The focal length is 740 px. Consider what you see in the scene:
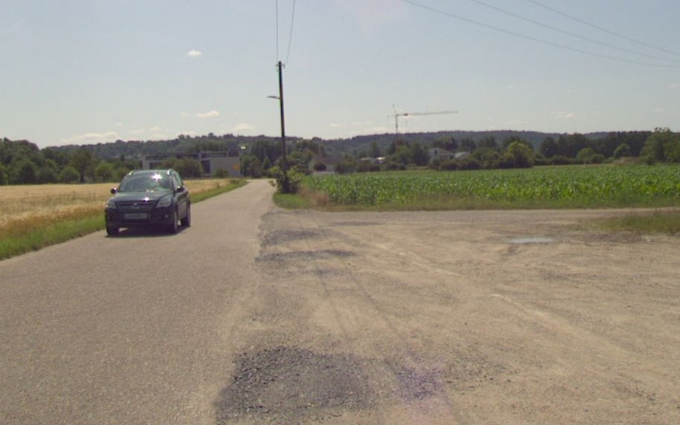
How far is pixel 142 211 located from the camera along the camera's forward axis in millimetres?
18872

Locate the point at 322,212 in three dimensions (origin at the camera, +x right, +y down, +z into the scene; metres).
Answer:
(-0.66, 0.00, 27.80)

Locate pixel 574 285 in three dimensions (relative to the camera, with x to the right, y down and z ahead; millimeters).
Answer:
(2990, 907, 9705)

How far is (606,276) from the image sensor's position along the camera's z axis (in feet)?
34.6

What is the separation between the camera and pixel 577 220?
20.5 metres

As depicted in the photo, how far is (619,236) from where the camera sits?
51.8 feet

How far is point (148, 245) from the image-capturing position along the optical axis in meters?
16.1

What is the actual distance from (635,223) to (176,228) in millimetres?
11606

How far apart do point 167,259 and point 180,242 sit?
10.9 feet

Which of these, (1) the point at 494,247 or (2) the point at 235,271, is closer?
(2) the point at 235,271

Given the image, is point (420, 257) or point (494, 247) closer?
point (420, 257)

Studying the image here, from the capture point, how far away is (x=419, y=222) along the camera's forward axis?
21.7 metres

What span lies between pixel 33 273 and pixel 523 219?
13987 millimetres

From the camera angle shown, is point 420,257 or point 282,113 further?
point 282,113

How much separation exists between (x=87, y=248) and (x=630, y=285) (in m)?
10.8

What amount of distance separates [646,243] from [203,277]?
8468mm

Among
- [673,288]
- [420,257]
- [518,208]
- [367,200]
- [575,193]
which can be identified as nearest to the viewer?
[673,288]

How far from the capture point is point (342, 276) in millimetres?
11154

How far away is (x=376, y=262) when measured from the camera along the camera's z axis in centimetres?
1282

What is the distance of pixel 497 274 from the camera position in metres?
10.8

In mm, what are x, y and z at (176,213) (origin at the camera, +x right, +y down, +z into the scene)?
(-4343, 9, 19491)

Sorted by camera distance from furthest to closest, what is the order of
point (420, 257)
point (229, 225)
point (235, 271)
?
point (229, 225)
point (420, 257)
point (235, 271)

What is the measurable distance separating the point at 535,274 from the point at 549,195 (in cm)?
1698
